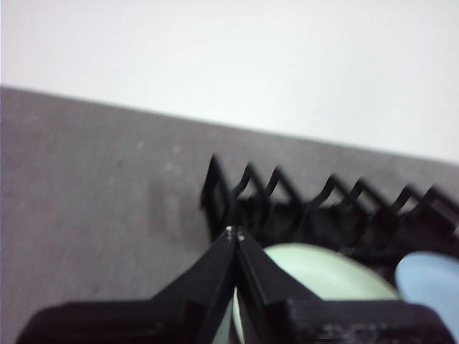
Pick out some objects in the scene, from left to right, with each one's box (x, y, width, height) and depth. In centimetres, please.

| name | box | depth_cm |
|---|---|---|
| black dish rack | [201, 156, 258, 128] | 43.3 |
| blue plate | [395, 252, 64, 91] | 43.2 |

